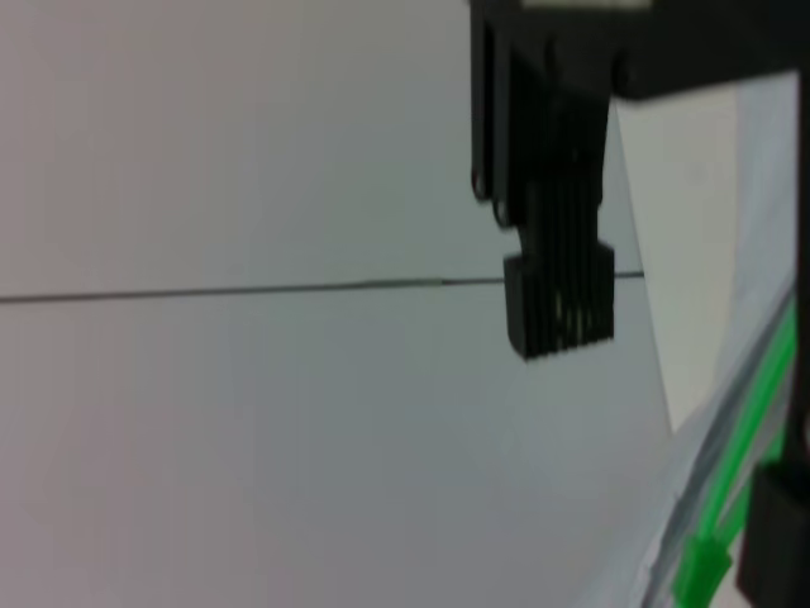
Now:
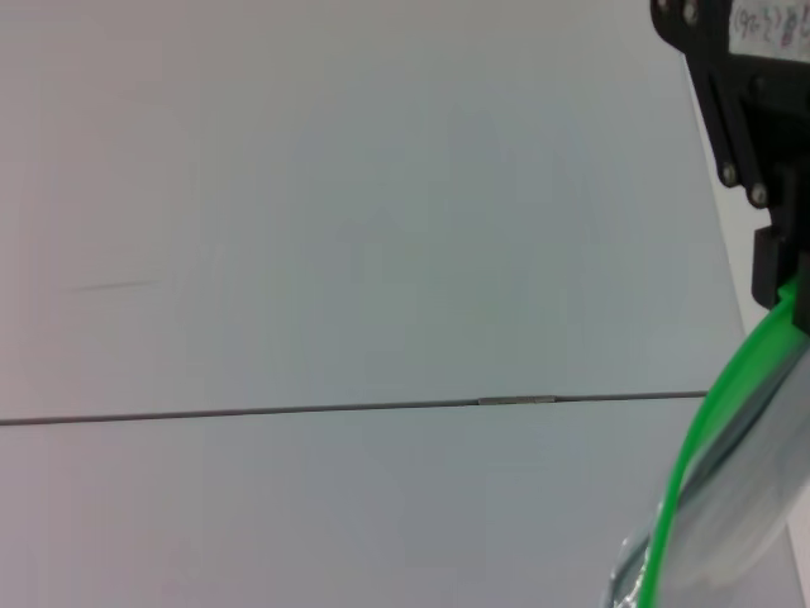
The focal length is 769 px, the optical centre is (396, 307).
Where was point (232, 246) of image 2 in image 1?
[88, 114]
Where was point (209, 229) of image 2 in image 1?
[61, 95]
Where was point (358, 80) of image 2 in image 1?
out of view
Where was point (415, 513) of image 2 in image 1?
[296, 402]
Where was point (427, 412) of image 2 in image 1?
[309, 298]
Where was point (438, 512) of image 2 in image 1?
[320, 400]
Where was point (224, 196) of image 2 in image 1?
[78, 58]
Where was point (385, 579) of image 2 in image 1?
[264, 469]
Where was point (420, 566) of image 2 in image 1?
[301, 455]
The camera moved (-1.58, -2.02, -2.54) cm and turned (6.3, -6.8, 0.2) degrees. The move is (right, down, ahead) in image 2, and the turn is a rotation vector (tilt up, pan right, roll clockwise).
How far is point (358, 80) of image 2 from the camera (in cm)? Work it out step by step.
Same point in image 1: out of view, so can't triangulate
Depth ≈ 53.5 cm
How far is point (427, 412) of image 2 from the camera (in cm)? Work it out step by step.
Same point in image 1: (309, 298)
Lens distortion: small
Without the rotation = (309, 298) rotated by (-6.3, 6.8, -0.2) degrees = (401, 383)
Shift in y = 383 - 412 = -29 px
Pixels from centre = 383 - 307 = 76 px
Depth = (focal length * move down - pixels from centre * move ahead) / shift = (769 * (-2.02) - 76 * (-2.54)) / (-29) = (-1553.38 - (-193.04)) / (-29) = -1360.34 / (-29) = 46.9 cm
